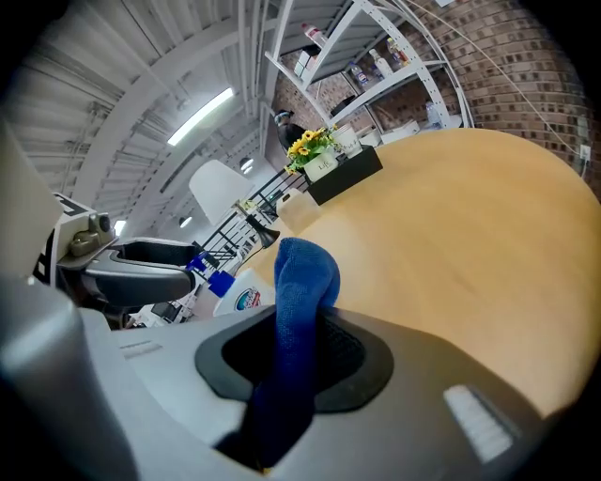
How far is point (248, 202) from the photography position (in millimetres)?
2694

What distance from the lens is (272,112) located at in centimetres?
249.6

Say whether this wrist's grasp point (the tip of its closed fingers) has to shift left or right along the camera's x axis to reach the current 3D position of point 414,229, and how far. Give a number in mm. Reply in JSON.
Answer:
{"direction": "right", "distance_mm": 180}

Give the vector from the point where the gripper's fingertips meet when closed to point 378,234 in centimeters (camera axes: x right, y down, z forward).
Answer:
(14.4, -5.5, 11.6)

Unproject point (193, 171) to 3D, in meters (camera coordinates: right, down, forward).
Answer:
(-2.798, -1.723, 3.110)

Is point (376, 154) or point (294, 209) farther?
point (294, 209)

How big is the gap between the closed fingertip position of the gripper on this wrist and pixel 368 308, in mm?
107

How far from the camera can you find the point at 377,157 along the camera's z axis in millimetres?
363

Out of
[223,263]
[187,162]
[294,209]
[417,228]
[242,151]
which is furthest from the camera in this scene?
[242,151]

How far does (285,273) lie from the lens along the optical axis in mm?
99

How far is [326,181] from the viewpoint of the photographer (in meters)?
0.439

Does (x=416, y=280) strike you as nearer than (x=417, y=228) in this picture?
Yes

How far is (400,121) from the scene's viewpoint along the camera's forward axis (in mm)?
970

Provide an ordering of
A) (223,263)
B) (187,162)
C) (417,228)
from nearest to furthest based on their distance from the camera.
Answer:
(417,228)
(187,162)
(223,263)

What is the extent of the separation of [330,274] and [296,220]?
1.326 feet

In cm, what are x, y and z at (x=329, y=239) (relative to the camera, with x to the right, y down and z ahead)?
(6.9, 0.8, 31.2)

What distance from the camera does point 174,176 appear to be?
2.584 meters

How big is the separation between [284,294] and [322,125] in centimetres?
262.2

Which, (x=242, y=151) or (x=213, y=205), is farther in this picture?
(x=242, y=151)

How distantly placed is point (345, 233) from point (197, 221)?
4.928 m

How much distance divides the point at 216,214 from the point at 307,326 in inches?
17.42

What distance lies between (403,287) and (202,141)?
3740 mm

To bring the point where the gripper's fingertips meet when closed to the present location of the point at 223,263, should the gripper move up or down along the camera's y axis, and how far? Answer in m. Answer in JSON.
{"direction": "down", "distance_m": 0.690}

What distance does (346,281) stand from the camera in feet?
0.658

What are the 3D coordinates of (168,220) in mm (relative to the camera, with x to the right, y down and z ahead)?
(-4234, -502, 3665)

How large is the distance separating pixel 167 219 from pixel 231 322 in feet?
18.281

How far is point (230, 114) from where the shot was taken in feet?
7.395
